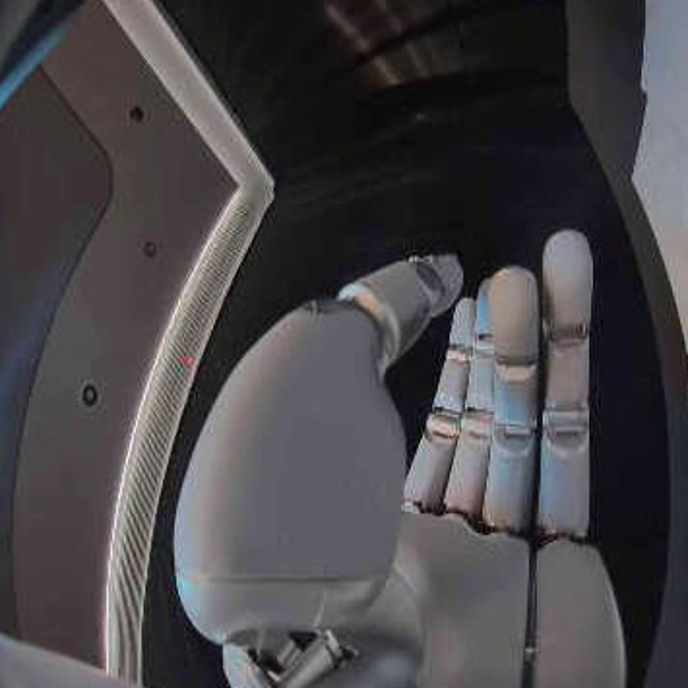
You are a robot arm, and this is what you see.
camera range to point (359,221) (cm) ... 99.1
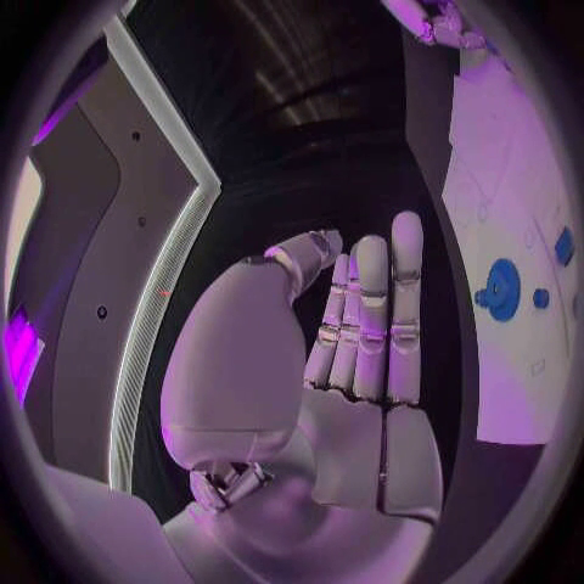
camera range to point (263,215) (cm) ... 100.8
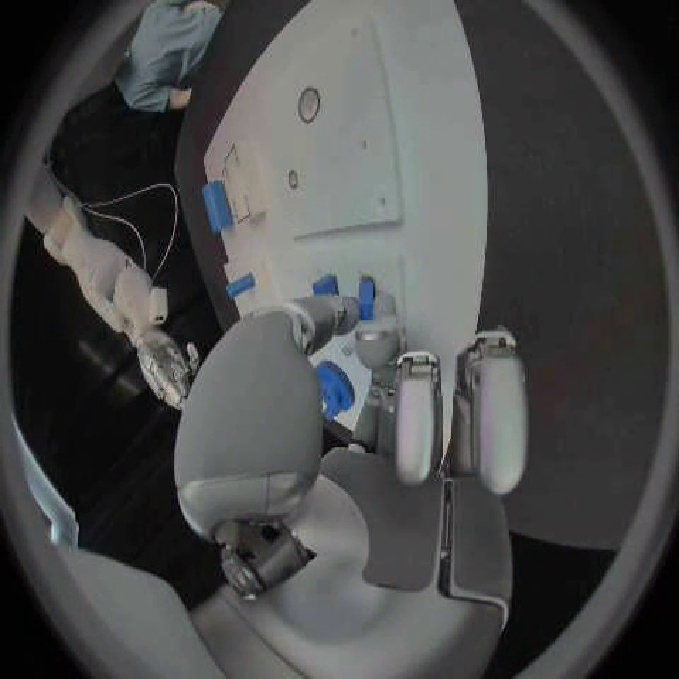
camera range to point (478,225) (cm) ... 8.3
